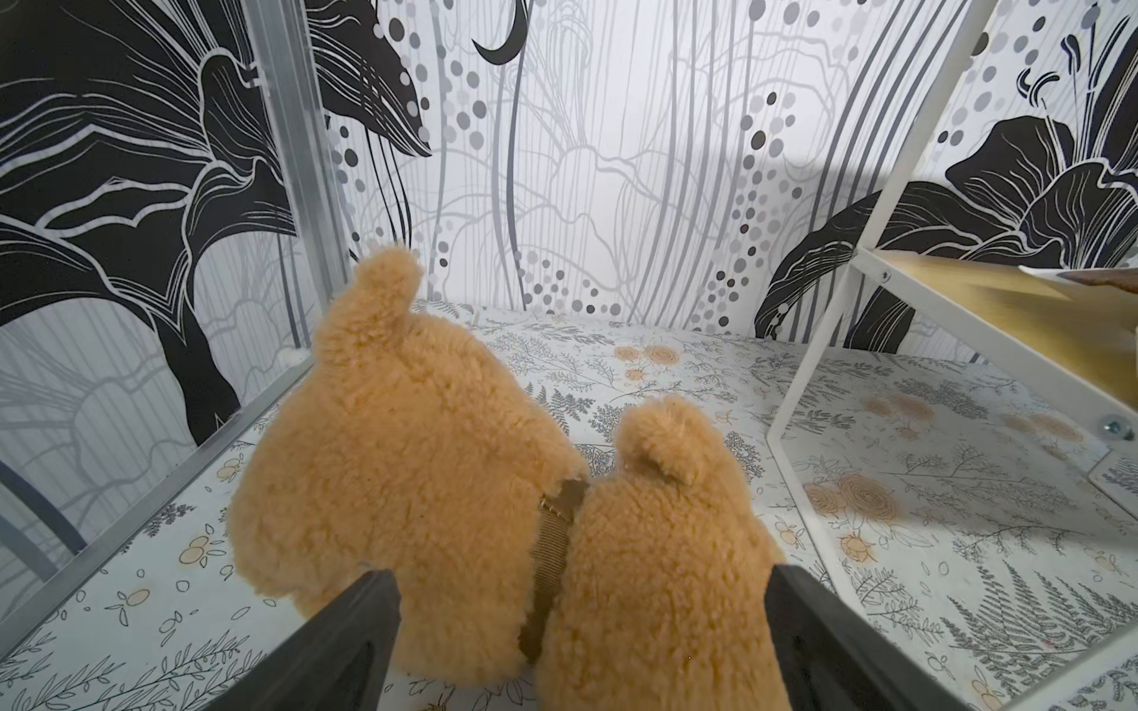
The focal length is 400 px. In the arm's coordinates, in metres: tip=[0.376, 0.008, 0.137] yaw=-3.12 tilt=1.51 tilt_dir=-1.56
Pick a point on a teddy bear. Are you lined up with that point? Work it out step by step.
Teddy bear: at (431, 461)
Going straight down, the gripper lands: below the picture
Offset right in the picture ≈ -0.051 m
Offset up in the picture ≈ 0.051 m
Picture right, in the arm's axes = (cos(yaw), sin(yaw)) = (cos(-3.12), sin(-3.12)) = (-1.000, -0.022)
Picture up, in the arm's axes = (-sin(yaw), cos(yaw)) = (0.022, -1.000)
Move = offset right · picture right + offset up · picture up = -0.051 · (-1.000, -0.022) + 0.051 · (0.022, -1.000) = (0.052, -0.050) m
Goal = tip + move = (0.376, 0.008) + (0.052, -0.050) = (0.428, -0.042) m
Length of the move = √(0.052² + (-0.050)²) = 0.072 m
Lined up (within 0.02 m)? 0.072 ≥ 0.02, so no
